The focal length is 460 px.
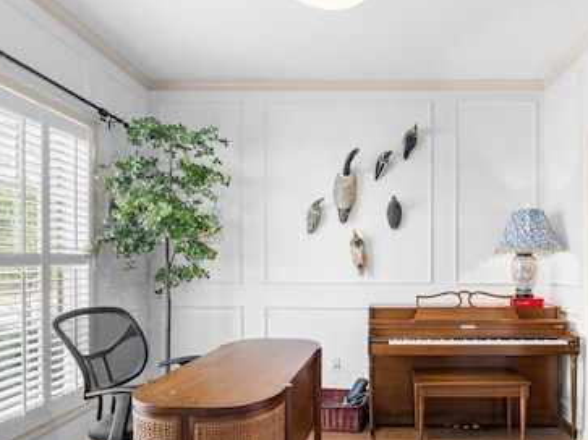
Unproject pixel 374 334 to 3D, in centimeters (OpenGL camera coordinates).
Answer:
(56, -78, -306)

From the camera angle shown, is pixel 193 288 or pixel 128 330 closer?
pixel 128 330

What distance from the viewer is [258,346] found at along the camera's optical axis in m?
2.42

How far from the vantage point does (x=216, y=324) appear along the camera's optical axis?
150 inches

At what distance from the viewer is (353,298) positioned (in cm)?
364

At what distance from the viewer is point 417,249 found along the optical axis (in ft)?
11.8

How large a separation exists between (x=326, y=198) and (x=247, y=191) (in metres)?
0.65

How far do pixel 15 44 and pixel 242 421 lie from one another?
226cm

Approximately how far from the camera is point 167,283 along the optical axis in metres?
3.36

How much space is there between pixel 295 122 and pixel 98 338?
2147 millimetres

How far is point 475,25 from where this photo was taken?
2.79m

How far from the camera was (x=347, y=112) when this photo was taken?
12.4 ft

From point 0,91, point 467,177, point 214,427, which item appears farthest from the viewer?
point 467,177

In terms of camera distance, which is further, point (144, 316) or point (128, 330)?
point (144, 316)

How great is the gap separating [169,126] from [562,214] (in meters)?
2.81

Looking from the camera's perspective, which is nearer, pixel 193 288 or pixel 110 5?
pixel 110 5

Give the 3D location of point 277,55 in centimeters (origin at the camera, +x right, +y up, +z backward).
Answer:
(-8, 113, -340)

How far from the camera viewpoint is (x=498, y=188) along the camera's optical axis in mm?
3531

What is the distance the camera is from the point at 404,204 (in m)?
3.66

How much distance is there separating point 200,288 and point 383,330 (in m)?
1.58

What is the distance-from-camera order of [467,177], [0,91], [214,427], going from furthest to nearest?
[467,177], [0,91], [214,427]

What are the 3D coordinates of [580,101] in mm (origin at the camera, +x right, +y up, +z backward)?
(1929, 801, -2946)

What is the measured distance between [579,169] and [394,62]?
4.85ft
